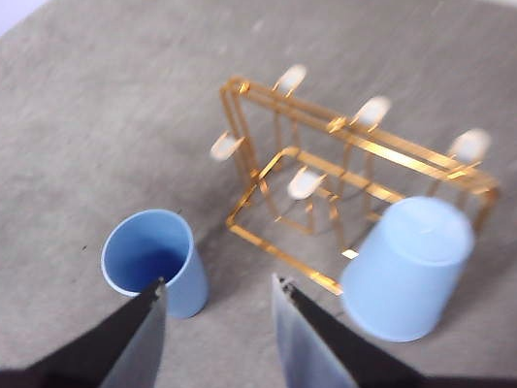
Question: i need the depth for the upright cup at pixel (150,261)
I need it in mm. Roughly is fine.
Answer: 443mm.

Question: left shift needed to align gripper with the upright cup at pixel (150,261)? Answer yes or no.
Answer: Yes.

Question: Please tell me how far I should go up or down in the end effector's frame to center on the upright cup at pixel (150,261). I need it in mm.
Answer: Down 141mm.

